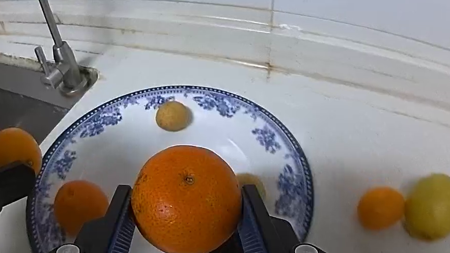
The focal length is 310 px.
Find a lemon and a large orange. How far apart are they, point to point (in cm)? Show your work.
Lemon: pixel (434, 206), depth ≈ 15.1 cm
Large orange: pixel (187, 206), depth ≈ 10.1 cm
Offset in the image plane ≈ 16.7 cm
Depth offset = 15.1 − 10.1 = 5.0 cm
Total distance = √(offset in the image plane² + depth offset²) = √(16.7² + 5.0²) = 17.4 cm
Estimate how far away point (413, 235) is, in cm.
17.4
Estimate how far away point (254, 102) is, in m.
0.300
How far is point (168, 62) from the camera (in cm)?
36.3
